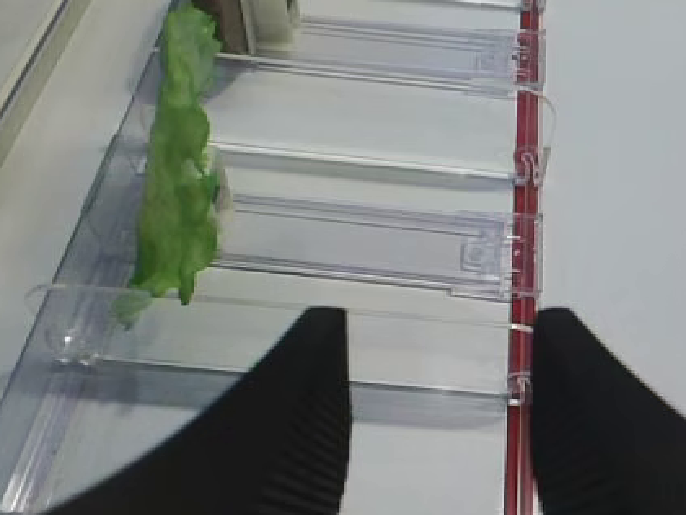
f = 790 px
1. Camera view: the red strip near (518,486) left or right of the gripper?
right
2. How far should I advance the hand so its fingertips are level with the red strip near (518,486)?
11.7 centimeters
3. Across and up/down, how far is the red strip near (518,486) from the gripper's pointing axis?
2.7 centimeters right, 13.4 centimeters down
